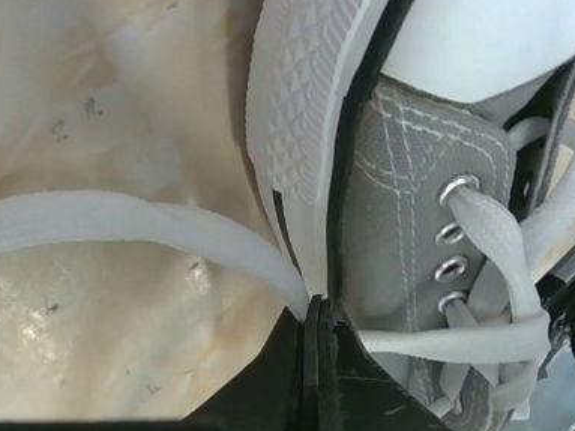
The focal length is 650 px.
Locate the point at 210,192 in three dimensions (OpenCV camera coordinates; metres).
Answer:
(-0.018, -0.005, 0.151)

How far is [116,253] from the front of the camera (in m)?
0.141

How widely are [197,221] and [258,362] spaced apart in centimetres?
3.8

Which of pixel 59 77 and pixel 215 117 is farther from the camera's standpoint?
pixel 215 117

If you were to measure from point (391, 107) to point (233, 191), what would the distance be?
52mm

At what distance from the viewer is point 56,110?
11.4 centimetres

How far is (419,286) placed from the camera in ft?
0.493

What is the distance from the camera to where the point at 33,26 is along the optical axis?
0.340ft

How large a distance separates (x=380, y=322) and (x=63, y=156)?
81 millimetres

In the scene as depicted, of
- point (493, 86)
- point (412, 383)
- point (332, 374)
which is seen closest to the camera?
point (332, 374)

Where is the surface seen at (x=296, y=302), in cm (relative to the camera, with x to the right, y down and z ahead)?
(0.2, 1.8, 13.4)

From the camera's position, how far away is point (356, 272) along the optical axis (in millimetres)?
146

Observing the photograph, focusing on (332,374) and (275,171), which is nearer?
(332,374)

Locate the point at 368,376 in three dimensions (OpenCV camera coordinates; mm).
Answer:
(13, 25, 99)

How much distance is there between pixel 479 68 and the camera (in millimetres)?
117

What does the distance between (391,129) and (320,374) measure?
0.047 metres

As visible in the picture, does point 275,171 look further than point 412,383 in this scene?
No

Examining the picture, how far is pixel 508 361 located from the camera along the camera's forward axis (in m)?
0.156

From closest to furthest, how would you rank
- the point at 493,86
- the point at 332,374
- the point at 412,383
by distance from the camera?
1. the point at 332,374
2. the point at 493,86
3. the point at 412,383

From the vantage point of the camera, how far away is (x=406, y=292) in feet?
0.491

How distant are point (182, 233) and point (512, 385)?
0.314 ft

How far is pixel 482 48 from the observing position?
0.114m
